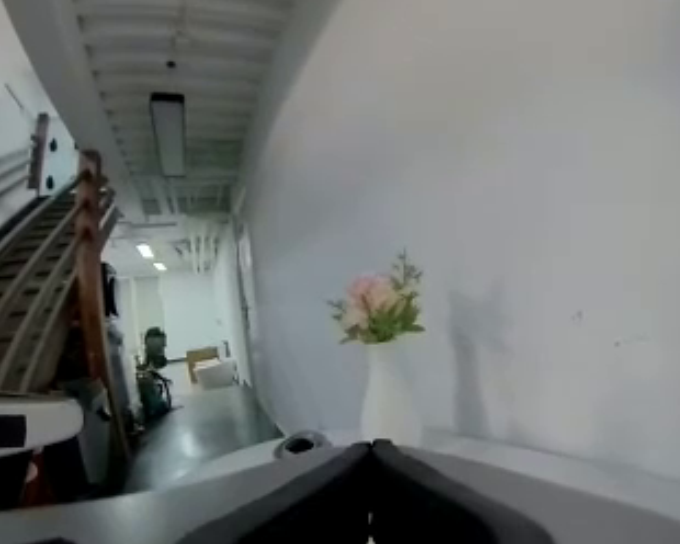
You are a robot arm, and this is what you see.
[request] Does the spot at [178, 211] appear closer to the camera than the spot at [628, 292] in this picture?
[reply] Nope
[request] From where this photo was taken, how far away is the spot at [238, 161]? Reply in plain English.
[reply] The camera is 308cm from the spot at [238, 161].
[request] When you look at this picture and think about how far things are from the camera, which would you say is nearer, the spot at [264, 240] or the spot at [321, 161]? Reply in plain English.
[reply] The spot at [321, 161].
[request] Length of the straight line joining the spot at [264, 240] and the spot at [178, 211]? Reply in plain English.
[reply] The distance is about 232cm.
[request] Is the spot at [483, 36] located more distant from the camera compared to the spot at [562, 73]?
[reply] Yep
